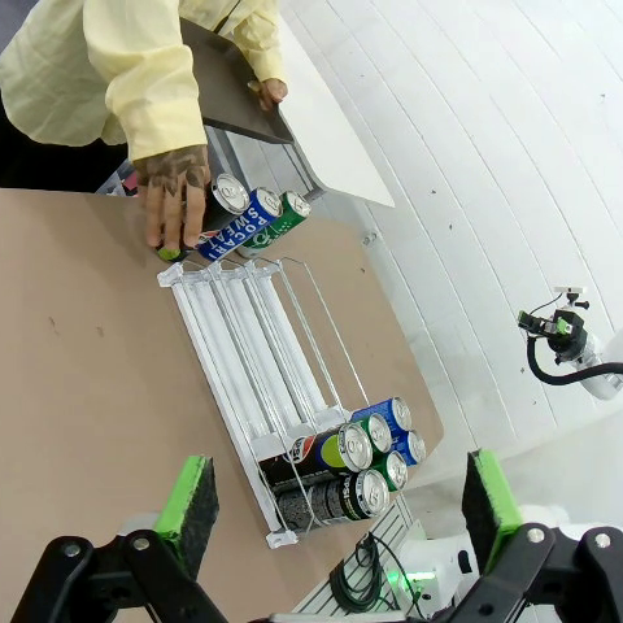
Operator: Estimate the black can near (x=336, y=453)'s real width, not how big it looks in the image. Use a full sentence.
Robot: The black can near (x=336, y=453) measures 0.056 m across.
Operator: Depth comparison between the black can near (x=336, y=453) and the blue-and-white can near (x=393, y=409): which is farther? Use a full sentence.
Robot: Between the black can near (x=336, y=453) and the blue-and-white can near (x=393, y=409), the one lying at greater depth is the blue-and-white can.
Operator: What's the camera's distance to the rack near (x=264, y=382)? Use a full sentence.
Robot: From the viewpoint of this photo, the rack near (x=264, y=382) is 0.657 m away.
